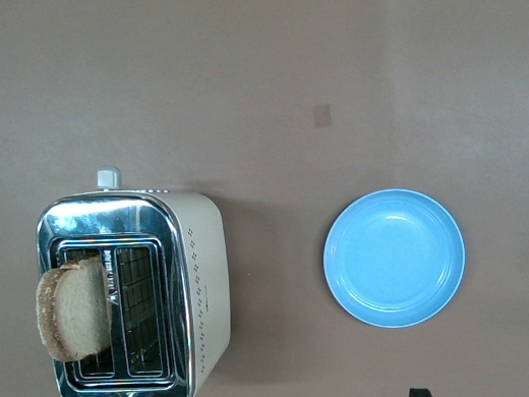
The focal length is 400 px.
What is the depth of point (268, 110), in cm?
55.4
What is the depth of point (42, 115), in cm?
55.8
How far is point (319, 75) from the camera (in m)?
0.546
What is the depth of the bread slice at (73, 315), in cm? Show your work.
Real size ≈ 9.8 cm
Edge pixels: (67, 262), (79, 359)
Apparent size = sqrt((79 - 67)^2 + (359 - 262)^2) = 98 px
Depth = focal length * real size / apparent size = 400 * 9.8 / 98 = 40.0 cm
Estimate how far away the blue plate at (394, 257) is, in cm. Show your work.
Real size ≈ 19.9 cm
Edge pixels: (324, 258), (464, 258)
Apparent size = 464 - 324 = 140 px
Depth = focal length * real size / apparent size = 400 * 19.9 / 140 = 56.9 cm
